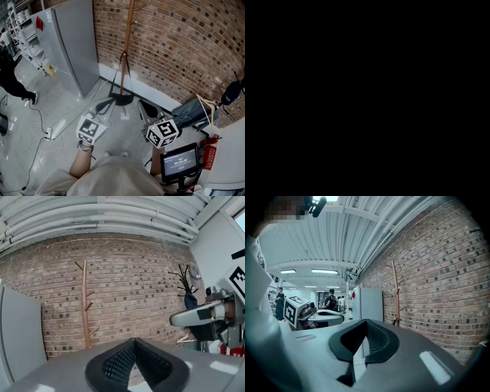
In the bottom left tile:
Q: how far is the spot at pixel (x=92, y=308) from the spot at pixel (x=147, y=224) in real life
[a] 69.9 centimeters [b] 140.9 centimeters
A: [b] 140.9 centimeters
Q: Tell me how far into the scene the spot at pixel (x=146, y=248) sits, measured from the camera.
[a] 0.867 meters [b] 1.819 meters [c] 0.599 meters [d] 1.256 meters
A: [d] 1.256 meters
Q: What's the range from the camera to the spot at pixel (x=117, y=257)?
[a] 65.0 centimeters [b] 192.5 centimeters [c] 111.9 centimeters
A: [c] 111.9 centimeters
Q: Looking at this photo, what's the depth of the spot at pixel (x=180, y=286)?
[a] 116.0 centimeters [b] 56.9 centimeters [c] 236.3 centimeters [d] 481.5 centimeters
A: [a] 116.0 centimeters
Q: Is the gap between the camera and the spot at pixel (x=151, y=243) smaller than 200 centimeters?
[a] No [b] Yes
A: [b] Yes
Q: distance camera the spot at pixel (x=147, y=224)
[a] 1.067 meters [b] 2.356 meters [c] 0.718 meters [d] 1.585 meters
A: [a] 1.067 meters
